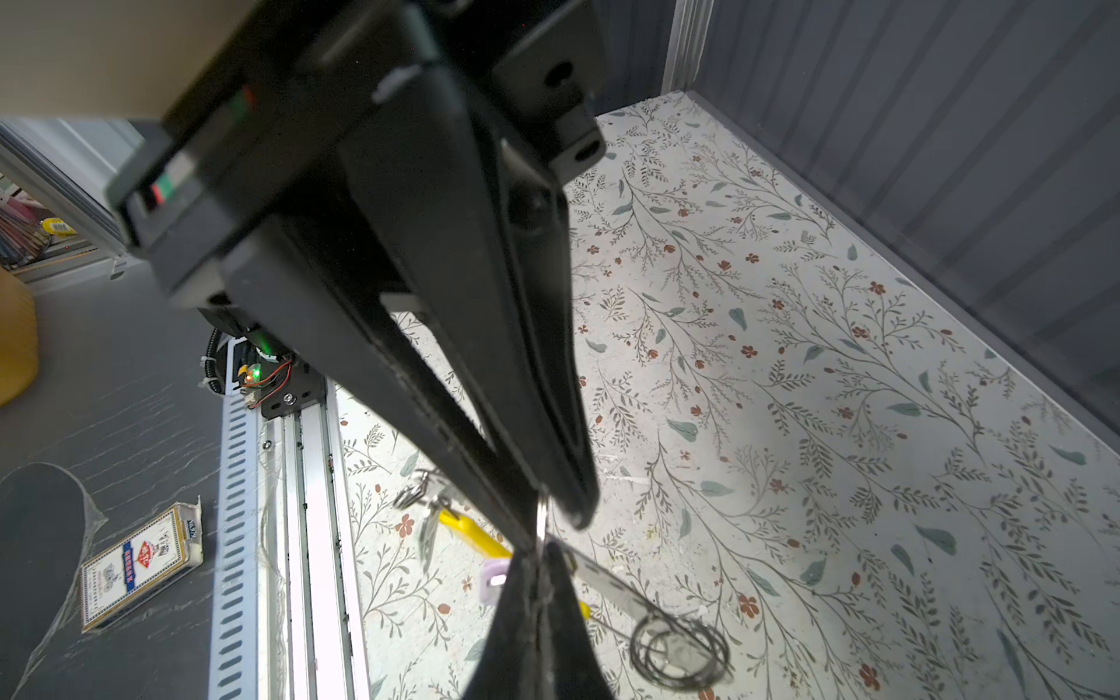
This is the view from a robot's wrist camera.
Side to side, the width of the small printed box @ column 157, row 552 is about 2.3 inches.
